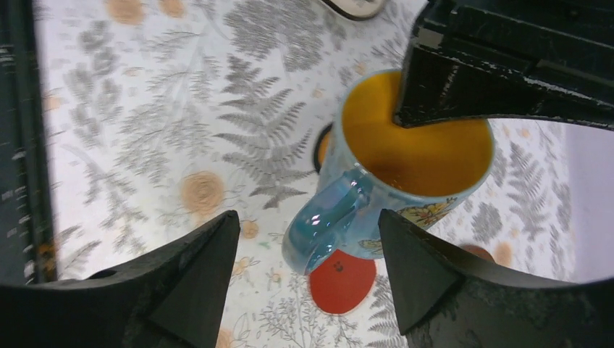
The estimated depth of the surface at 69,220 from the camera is 25.2 centimetres.
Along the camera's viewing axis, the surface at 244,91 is 31.2 centimetres out.
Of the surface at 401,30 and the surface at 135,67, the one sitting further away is the surface at 401,30.
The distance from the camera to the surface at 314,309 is 33.5 centimetres.
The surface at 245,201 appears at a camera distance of 30.9 centimetres.
